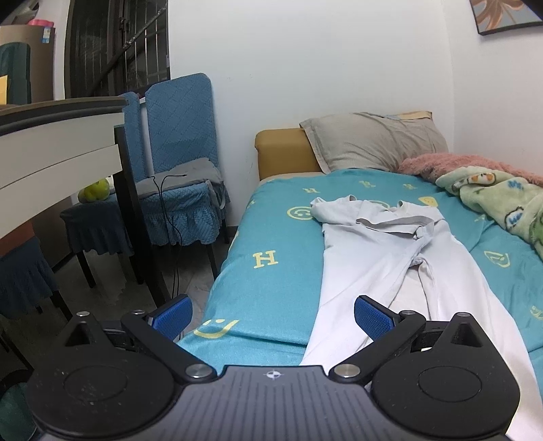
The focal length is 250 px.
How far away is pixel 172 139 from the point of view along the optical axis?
112.7 cm

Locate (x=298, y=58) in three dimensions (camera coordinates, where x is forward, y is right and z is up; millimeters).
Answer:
(993, 110, 849)

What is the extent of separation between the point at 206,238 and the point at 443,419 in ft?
3.167

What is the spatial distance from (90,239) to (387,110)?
1.548 metres

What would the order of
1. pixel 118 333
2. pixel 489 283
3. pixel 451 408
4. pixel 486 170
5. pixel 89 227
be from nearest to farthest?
pixel 451 408 < pixel 118 333 < pixel 489 283 < pixel 486 170 < pixel 89 227

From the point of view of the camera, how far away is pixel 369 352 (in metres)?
0.067

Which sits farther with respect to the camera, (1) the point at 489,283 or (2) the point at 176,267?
(2) the point at 176,267

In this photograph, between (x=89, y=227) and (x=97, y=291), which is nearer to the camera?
(x=89, y=227)

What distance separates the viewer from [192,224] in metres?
0.943

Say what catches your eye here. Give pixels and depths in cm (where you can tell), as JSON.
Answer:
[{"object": "tan headboard", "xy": [285, 152], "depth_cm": 105.0}, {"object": "bed", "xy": [271, 236], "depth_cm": 52.7}, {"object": "white table", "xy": [50, 149]}, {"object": "grey pillow", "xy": [373, 141], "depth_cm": 93.7}]

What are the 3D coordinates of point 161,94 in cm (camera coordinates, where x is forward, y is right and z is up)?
(103.7, -57.1, 71.3)

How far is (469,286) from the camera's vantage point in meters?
0.291

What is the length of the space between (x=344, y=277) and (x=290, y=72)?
1076 millimetres

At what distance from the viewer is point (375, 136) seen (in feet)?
3.079

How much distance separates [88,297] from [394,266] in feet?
4.216

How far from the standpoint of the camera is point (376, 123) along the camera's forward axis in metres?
0.950

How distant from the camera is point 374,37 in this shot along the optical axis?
906 mm

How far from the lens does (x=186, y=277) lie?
1.089 m
